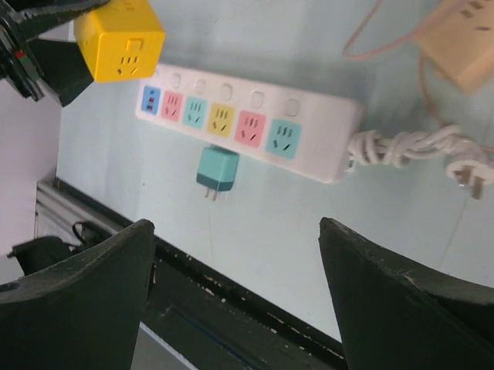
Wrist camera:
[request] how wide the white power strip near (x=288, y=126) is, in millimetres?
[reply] 75 millimetres.
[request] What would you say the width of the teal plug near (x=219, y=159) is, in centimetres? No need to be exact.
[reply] 4 centimetres.
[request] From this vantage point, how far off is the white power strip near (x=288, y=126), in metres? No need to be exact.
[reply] 0.32 metres.
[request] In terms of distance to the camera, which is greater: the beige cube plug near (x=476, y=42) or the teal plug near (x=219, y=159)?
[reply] The teal plug.
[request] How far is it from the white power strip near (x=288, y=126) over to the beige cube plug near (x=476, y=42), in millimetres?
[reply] 158 millimetres.
